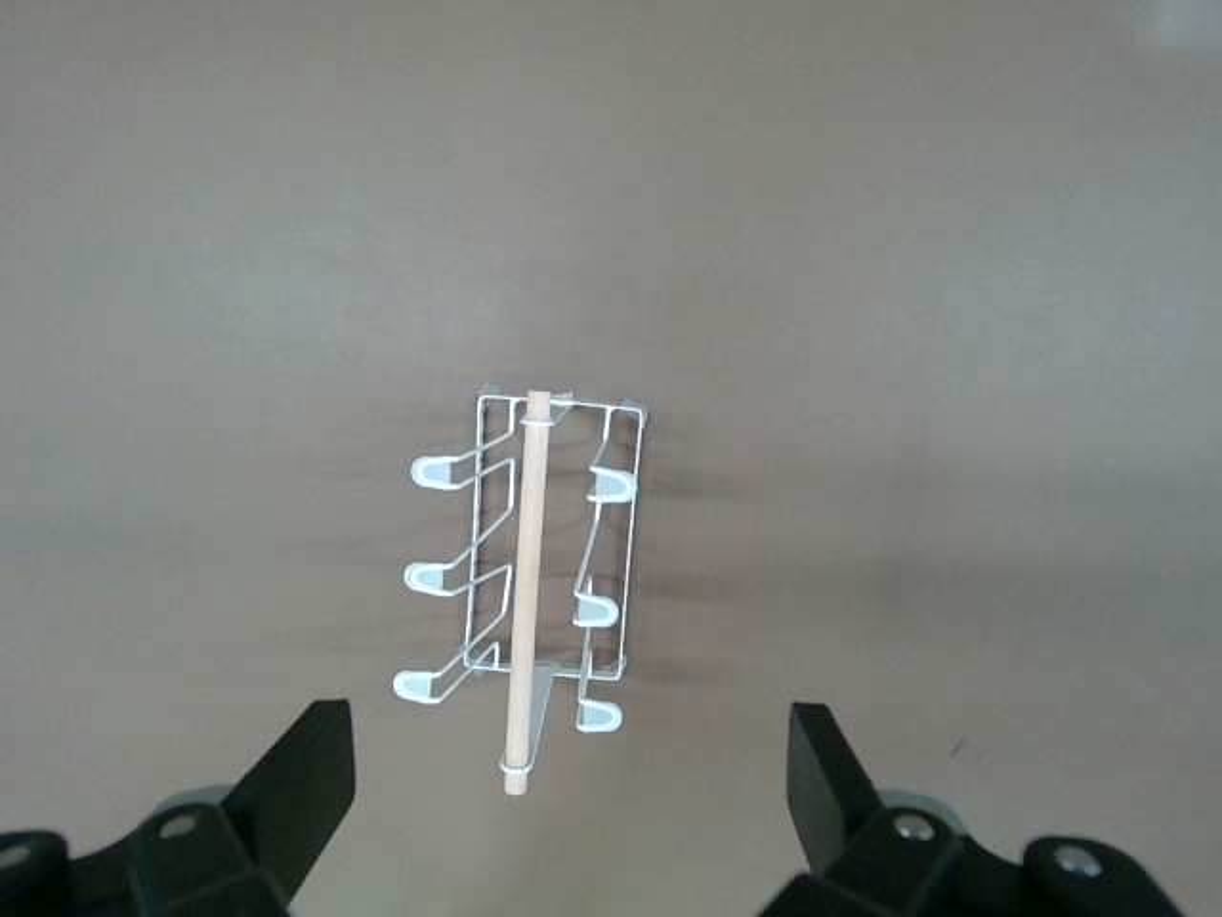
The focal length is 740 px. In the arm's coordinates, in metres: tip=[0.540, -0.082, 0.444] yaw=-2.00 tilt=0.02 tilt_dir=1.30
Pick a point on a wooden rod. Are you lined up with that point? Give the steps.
Wooden rod: pixel (537, 434)
Spot straight below the gripper: (614, 493)
Offset right in the image: about -0.040 m
Offset up in the image: about 0.056 m
Image right, in the arm's axes = (cos(yaw), sin(yaw)) = (cos(-2.00), sin(-2.00)) = (-0.416, -0.909)
Image up, in the arm's axes = (-sin(yaw), cos(yaw)) = (0.909, -0.416)
Move = offset right * image right + offset up * image up = -0.040 * (-0.416, -0.909) + 0.056 * (0.909, -0.416) = (0.068, 0.013) m
Goal = tip + move = (0.540, -0.082) + (0.068, 0.013) = (0.608, -0.069) m
Length of the move = sqrt(0.068^2 + 0.013^2) = 0.069 m
Lined up (within 0.02 m)? 0.069 >= 0.02, so no
